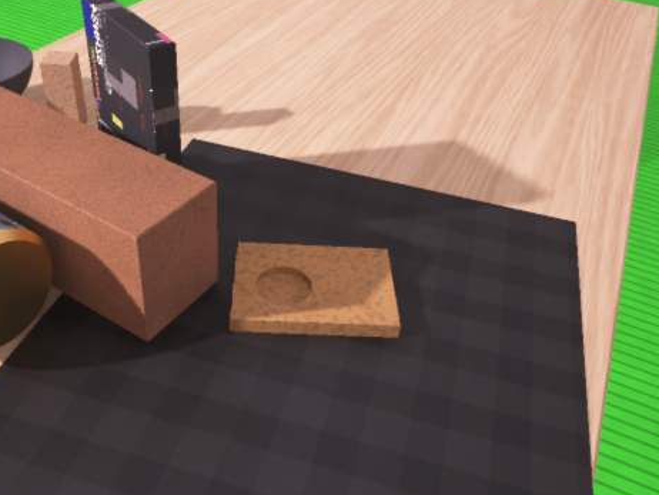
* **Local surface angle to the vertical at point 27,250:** 0°
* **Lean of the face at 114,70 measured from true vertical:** 0°
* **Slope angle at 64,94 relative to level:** 90°
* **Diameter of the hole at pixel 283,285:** 3.1 centimeters
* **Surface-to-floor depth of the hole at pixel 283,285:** 0.6 centimeters
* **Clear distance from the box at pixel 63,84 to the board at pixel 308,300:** 17.7 centimeters
